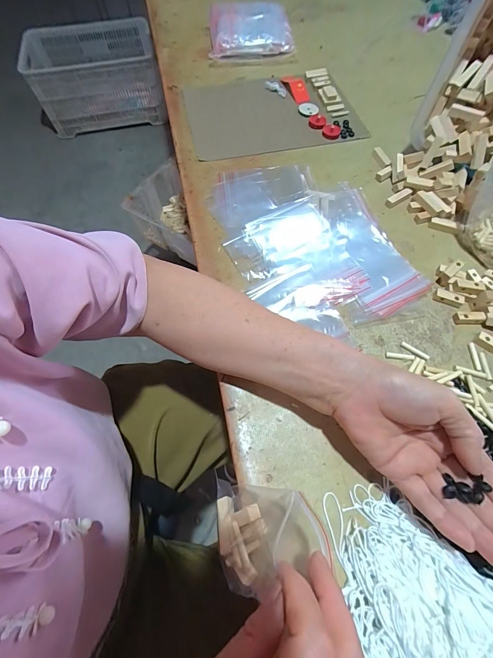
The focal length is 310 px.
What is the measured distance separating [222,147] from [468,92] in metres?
0.347

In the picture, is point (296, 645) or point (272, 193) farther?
point (272, 193)

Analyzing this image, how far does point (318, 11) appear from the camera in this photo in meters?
0.733

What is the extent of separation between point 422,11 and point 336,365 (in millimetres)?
965

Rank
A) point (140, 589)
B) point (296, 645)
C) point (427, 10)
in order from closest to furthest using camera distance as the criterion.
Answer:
point (296, 645) → point (140, 589) → point (427, 10)

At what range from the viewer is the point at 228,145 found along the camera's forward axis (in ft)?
1.556

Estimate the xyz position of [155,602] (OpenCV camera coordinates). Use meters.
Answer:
(-0.108, 0.321, 0.388)

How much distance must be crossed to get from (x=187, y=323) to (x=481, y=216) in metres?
0.399

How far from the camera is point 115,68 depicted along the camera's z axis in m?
1.577

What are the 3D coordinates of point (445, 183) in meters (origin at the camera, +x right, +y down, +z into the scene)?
(0.269, -0.197, 0.402)

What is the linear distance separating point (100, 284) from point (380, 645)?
345 mm

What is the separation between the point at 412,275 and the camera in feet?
1.214

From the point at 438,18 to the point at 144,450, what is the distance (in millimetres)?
1066

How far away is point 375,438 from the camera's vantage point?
0.246m

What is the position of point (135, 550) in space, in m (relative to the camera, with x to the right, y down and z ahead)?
(-0.146, 0.286, 0.424)

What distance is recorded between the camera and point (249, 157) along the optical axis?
18.42 inches

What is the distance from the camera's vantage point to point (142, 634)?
1.203ft

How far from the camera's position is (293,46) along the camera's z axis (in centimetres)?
59.4

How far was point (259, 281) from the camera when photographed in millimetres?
368

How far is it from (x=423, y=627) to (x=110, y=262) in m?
0.364

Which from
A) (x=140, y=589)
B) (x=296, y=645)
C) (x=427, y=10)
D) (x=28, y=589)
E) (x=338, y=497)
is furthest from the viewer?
(x=427, y=10)

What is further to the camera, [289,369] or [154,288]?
[154,288]

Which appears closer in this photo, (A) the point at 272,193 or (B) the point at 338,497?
(B) the point at 338,497
